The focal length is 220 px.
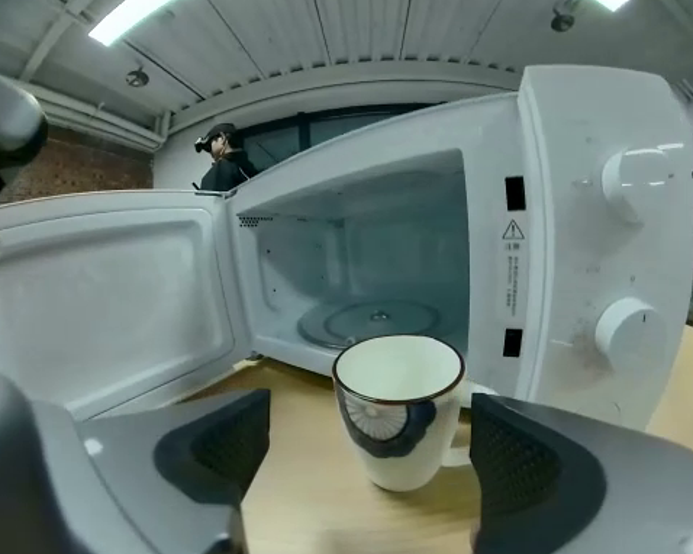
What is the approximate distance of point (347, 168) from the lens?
17.8 cm

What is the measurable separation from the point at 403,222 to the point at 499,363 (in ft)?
1.13

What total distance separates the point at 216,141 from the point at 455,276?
1552 mm

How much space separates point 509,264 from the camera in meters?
0.12

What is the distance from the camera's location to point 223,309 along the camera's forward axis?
10.89 inches

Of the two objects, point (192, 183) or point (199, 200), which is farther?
point (192, 183)

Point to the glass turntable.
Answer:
(374,319)

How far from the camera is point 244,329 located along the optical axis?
0.30m

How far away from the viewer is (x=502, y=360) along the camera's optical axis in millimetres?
129

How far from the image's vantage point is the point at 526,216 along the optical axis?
10.9cm

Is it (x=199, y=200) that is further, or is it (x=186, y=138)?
(x=186, y=138)

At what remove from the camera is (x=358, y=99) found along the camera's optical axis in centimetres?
213.8

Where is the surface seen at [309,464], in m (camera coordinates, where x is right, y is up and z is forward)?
(-0.034, -0.153, 0.145)

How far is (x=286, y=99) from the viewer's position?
81.08 inches

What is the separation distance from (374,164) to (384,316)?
0.736 feet

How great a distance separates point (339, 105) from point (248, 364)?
2.87 meters

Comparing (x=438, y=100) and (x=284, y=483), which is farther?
(x=438, y=100)

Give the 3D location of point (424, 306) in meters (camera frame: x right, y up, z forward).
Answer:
(0.127, -0.048, 0.343)
